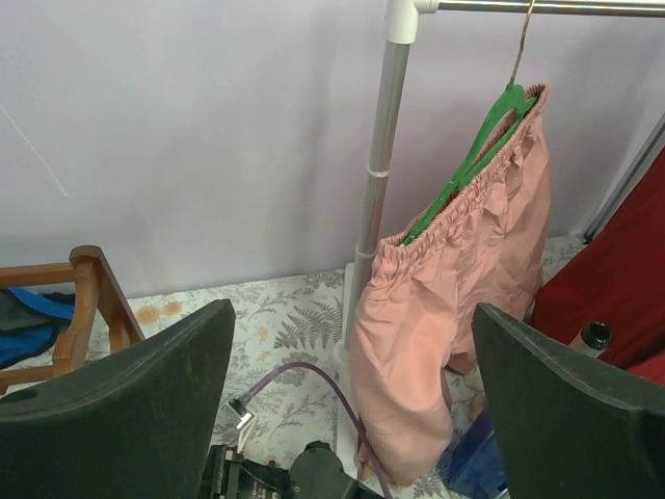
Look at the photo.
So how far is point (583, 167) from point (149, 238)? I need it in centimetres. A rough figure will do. 77 cm
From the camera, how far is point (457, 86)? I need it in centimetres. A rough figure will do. About 62 cm from the camera.
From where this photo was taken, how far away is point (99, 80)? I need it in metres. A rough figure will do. It's about 0.50 m away.
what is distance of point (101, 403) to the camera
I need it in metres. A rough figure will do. I'd estimate 0.08 m.
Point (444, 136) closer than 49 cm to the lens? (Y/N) N
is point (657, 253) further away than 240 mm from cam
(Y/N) Y
